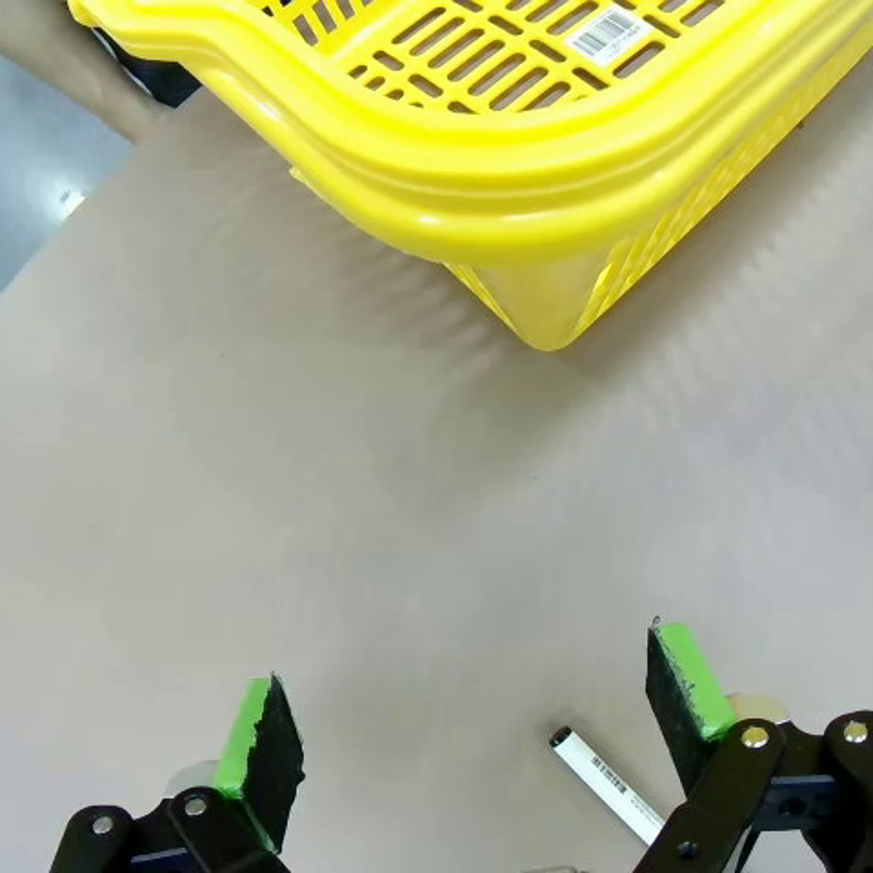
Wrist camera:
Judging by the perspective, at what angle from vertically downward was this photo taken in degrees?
13 degrees
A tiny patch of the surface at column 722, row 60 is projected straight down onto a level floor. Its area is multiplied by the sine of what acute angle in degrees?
83 degrees
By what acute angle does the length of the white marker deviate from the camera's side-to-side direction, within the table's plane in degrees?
47 degrees
